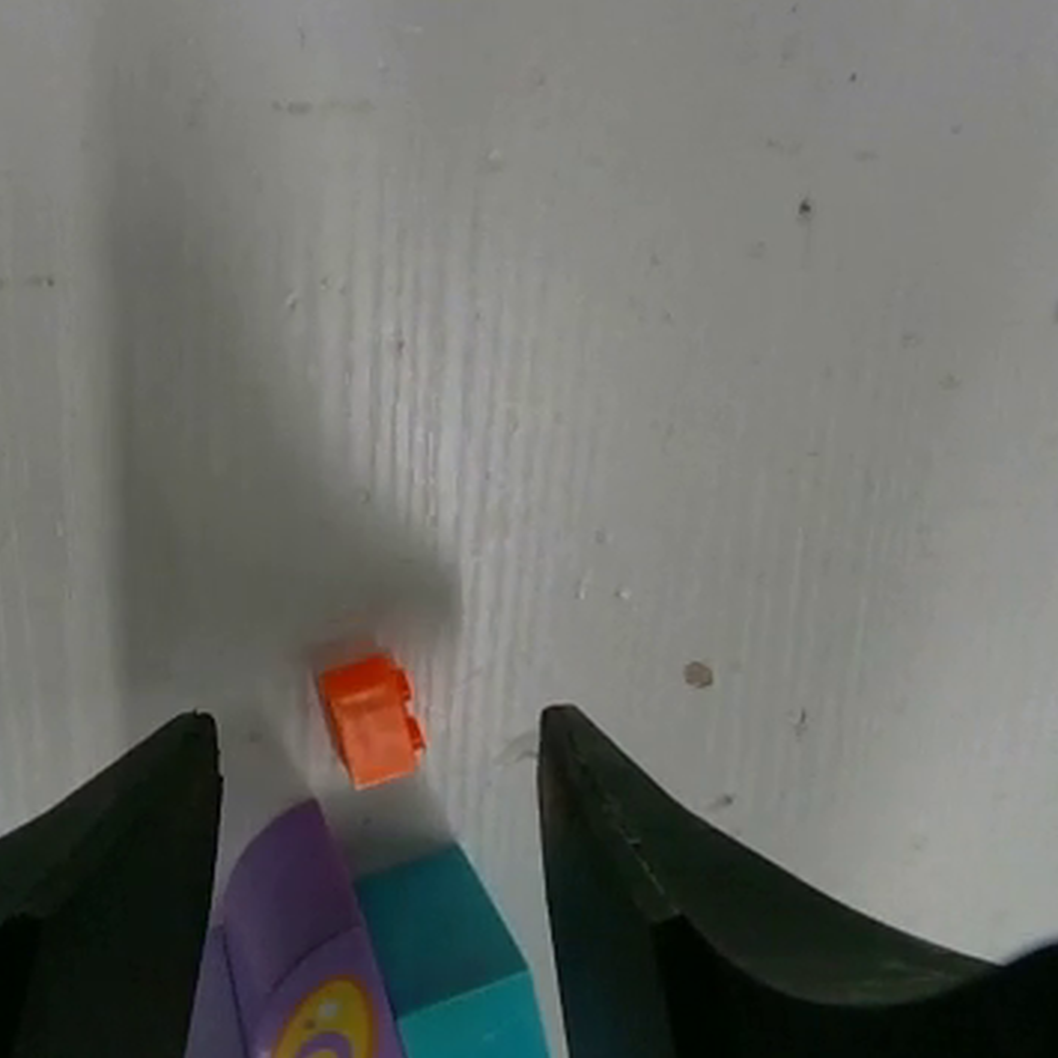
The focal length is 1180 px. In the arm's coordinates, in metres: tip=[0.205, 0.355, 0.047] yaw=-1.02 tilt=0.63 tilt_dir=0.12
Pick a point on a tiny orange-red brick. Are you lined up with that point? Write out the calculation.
Tiny orange-red brick: at (371, 716)
Going straight down, the gripper lands at: (352, 693)
Error right in the image ≈ 0.002 m
Error up in the image ≈ -0.004 m
Image right, in the arm's axes = (cos(yaw), sin(yaw)) = (cos(-1.02), sin(-1.02)) = (0.523, -0.852)
Image up, in the arm's axes = (-sin(yaw), cos(yaw)) = (0.852, 0.523)
Move = error right × image right + error up × image up = 0.002 × (0.523, -0.852) + (-0.004) × (0.852, 0.523) = (-0.002, -0.004) m
Target = tip + move = (0.205, 0.355) + (-0.002, -0.004) = (0.203, 0.351) m
Length of the move = √((-0.002)² + (-0.004)²) = 0.004 m
Lined up (within 0.02 m)? 0.004 < 0.02, so yes
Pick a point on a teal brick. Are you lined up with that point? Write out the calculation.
Teal brick: at (460, 1008)
Going straight down, the gripper lands at: (352, 693)
Error right in the image ≈ 0.007 m
Error up in the image ≈ -0.035 m
Image right, in the arm's axes = (cos(yaw), sin(yaw)) = (cos(-1.02), sin(-1.02)) = (0.523, -0.852)
Image up, in the arm's axes = (-sin(yaw), cos(yaw)) = (0.852, 0.523)
Move = error right × image right + error up × image up = 0.007 × (0.523, -0.852) + (-0.035) × (0.852, 0.523) = (-0.026, -0.024) m
Target = tip + move = (0.205, 0.355) + (-0.026, -0.024) = (0.179, 0.331) m
Length of the move = √((-0.026)² + (-0.024)²) = 0.035 m
Lined up (within 0.02 m)? 0.035 ≥ 0.02, so no
